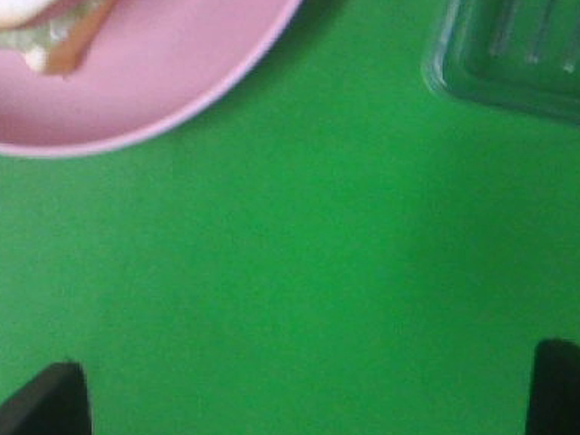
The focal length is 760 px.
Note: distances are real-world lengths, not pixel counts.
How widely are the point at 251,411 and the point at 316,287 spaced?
5.6 centimetres

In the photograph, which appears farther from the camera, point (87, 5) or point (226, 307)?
point (226, 307)

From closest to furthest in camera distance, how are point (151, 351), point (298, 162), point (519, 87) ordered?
point (519, 87), point (298, 162), point (151, 351)

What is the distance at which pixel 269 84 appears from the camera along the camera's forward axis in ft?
0.880

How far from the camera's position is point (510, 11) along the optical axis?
247 mm

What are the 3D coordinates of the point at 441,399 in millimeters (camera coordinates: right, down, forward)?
(54, 65, 273)

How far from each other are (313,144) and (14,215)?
4.84 inches

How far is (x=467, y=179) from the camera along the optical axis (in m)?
0.258

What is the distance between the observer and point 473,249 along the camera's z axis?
0.262 meters

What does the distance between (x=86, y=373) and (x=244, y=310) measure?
7.2 cm

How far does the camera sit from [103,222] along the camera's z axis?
0.292m

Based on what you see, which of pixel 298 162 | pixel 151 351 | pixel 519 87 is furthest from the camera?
pixel 151 351

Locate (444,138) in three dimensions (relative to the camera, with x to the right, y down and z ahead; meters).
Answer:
(0.052, -0.027, 0.258)

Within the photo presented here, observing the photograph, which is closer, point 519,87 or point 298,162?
point 519,87

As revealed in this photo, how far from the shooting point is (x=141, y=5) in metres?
0.270

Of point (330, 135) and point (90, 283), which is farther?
point (90, 283)

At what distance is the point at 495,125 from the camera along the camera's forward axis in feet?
0.831

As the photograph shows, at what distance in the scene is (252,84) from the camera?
0.885 ft

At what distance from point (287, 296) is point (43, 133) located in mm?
104

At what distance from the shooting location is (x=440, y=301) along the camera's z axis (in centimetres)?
26.8

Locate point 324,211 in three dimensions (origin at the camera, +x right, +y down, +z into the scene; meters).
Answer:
(0.012, -0.002, 0.271)

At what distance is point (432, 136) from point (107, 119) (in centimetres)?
11.3

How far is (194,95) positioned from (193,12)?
35mm
